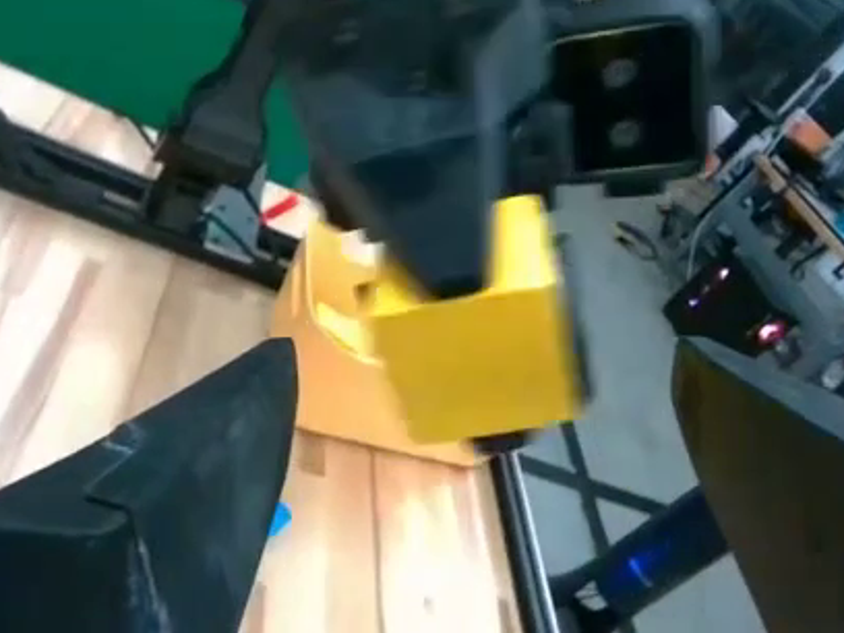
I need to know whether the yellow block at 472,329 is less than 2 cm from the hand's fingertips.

yes

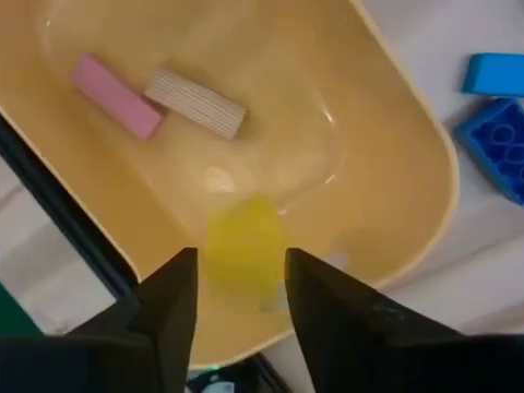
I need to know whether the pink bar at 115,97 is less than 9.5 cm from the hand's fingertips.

no

